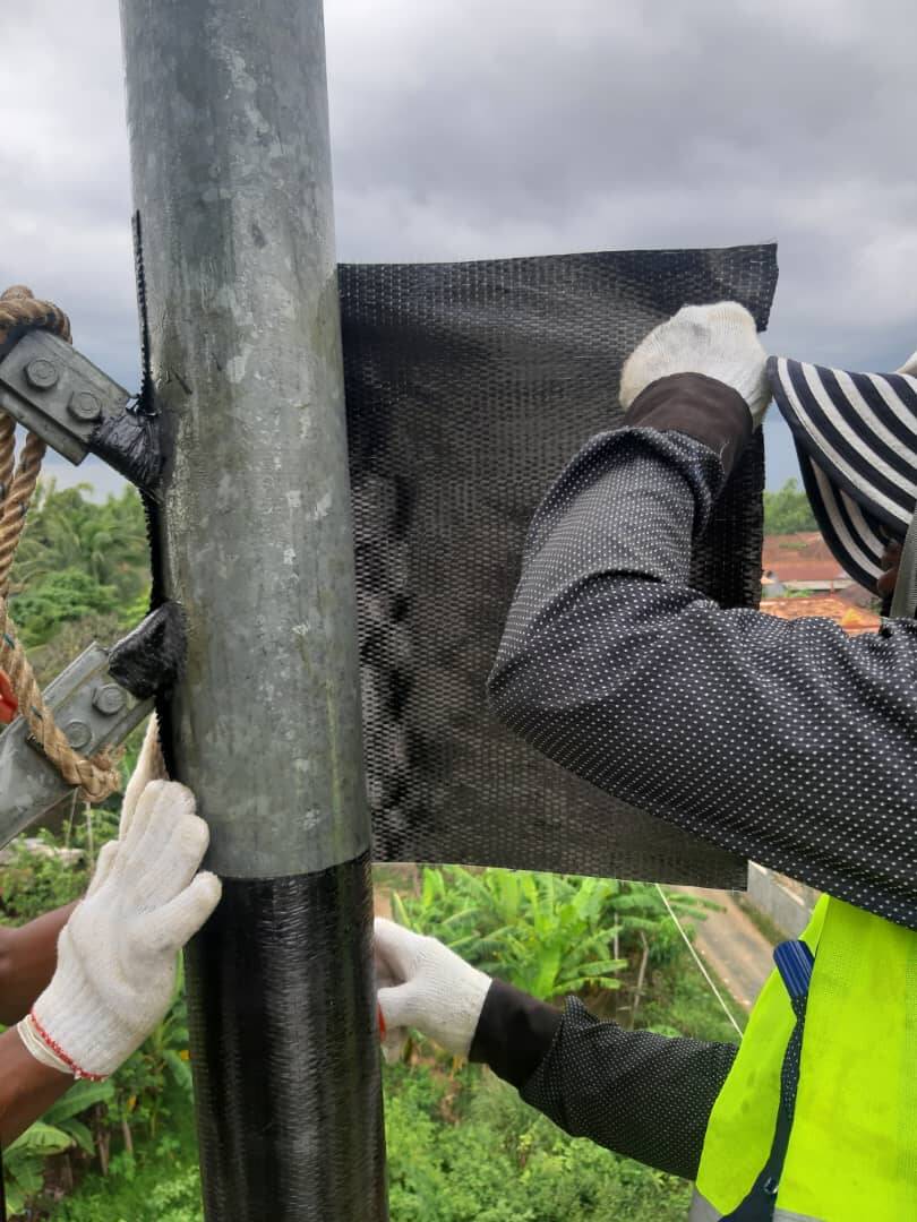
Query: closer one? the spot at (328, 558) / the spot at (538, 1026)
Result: spot at (328, 558)
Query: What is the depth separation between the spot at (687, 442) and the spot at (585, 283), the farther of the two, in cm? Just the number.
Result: 13.1
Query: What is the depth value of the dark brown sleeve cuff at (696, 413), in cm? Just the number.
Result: 85.4
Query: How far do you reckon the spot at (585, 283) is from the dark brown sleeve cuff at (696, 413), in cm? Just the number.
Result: 17.0
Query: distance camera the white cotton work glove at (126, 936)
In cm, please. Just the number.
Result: 90.2
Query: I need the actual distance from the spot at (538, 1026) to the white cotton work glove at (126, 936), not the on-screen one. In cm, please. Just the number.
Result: 46.6
